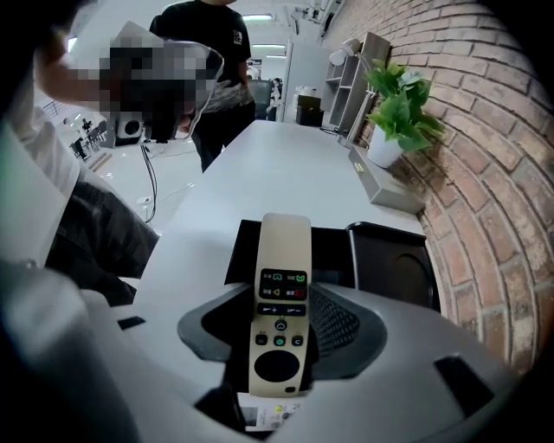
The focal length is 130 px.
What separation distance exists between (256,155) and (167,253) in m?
0.33

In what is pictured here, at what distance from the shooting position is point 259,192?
0.27 metres

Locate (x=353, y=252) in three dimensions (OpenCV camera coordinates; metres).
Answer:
(0.078, 0.034, 0.129)

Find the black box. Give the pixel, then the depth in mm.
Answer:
[333, 247], 167 mm

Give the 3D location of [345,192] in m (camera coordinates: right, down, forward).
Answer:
(0.159, -0.069, 0.298)

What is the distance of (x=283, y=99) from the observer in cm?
138.7

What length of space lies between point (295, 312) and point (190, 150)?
100.77 inches

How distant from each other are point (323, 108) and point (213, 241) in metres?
1.69

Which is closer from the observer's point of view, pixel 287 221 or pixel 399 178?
pixel 287 221

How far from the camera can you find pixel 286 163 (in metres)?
0.34

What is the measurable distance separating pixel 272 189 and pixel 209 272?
0.639ft

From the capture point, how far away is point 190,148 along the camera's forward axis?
181.5cm

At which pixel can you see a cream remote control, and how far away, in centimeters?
(279, 304), 9.3 centimeters

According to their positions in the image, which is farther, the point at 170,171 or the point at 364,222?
the point at 170,171

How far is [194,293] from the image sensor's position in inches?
5.75

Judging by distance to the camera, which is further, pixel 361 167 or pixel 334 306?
pixel 361 167

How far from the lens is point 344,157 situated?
0.42 meters

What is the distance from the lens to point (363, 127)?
1.904ft

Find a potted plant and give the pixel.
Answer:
[398, 113]

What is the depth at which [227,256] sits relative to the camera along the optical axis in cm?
18.3
